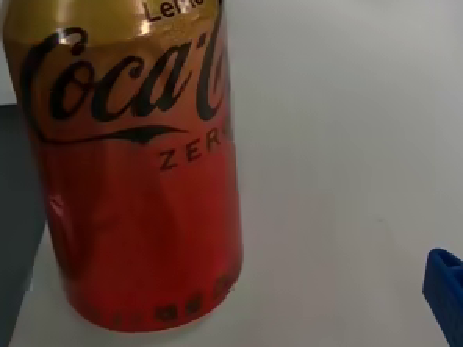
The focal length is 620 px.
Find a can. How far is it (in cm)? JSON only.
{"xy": [119, 71], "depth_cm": 15.3}
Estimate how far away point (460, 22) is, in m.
0.430
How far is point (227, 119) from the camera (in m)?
0.187
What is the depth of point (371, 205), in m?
0.252
